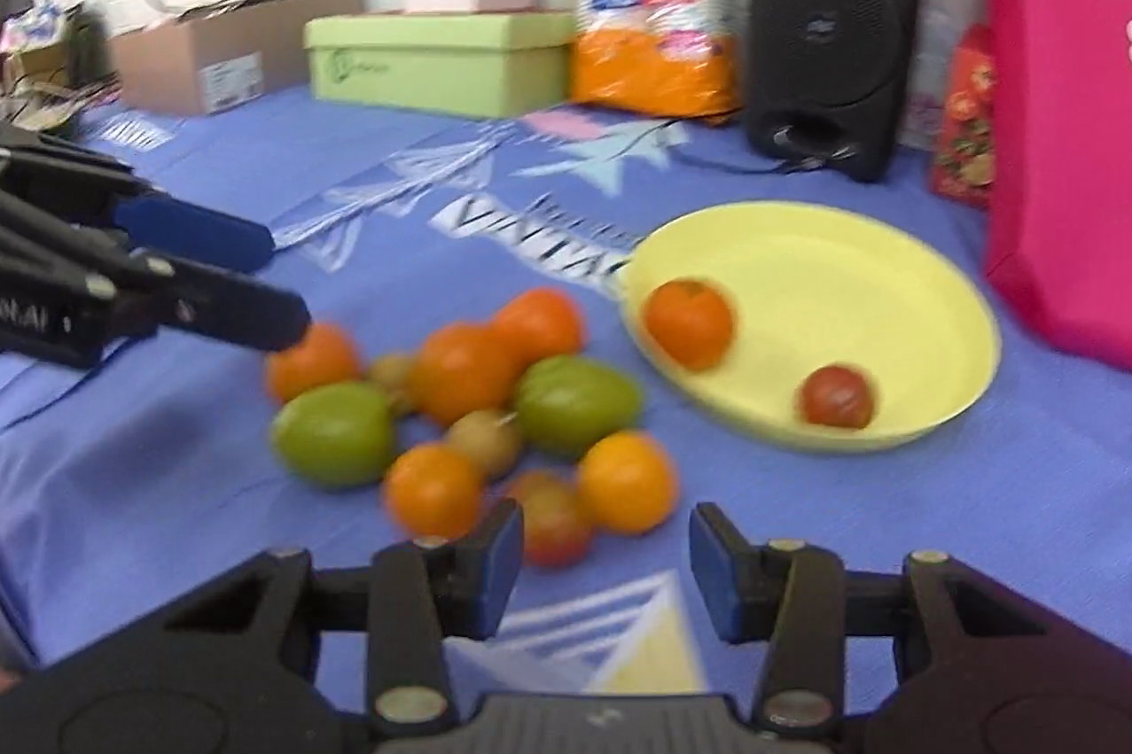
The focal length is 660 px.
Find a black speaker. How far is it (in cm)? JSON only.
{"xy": [829, 40], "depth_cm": 40.2}
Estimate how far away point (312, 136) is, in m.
0.530
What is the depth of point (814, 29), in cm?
40.4
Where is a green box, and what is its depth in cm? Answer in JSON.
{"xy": [450, 64], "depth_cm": 53.3}
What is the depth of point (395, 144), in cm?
49.9
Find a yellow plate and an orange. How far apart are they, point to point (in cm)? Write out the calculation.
Yellow plate: at (824, 283), depth ≈ 34.2 cm
Orange: at (628, 480), depth ≈ 20.3 cm
Gap across the image ≈ 13.8 cm
Depth gap = 34.2 - 20.3 = 13.9 cm
Straight-line distance = √(gap across the image² + depth gap²) = √(13.8² + 13.9²) = 19.6 cm
